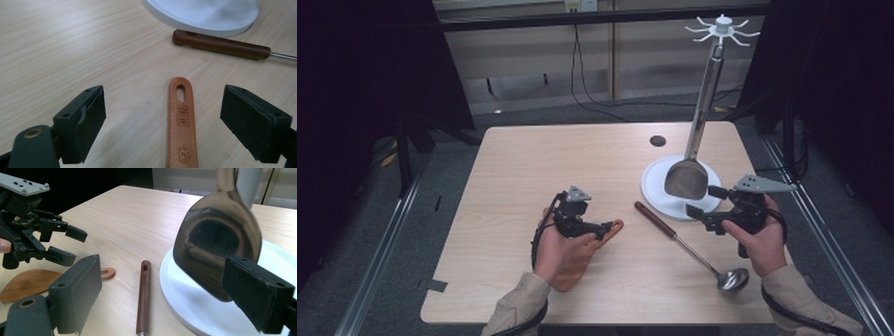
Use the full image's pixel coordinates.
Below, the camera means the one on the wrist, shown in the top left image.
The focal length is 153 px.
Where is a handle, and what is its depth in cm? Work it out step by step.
Position in the image: (221, 44)
Opposite edges: (172, 36), (269, 54)
Size in pixels = √((269 - 172)² + (54 - 36)²) = 99 px
Actual size ≈ 12.9 cm
Distance = focal length × actual size / size in pixels = 153 × 12.9 / 99 = 19.9 cm
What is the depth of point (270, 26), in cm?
25.5
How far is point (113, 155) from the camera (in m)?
0.13
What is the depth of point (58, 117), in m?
0.06
